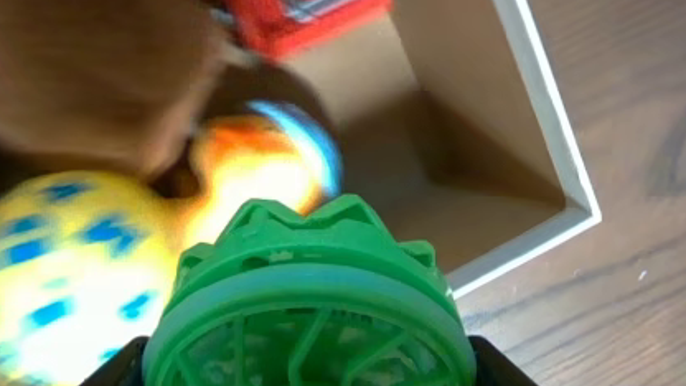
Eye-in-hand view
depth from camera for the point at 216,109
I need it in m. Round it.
0.23 m
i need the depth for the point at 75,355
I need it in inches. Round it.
6 in
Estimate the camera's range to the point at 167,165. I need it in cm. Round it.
18 cm
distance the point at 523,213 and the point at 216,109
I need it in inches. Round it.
5 in
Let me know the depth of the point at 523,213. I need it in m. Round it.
0.19 m
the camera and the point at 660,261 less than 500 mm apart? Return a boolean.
true
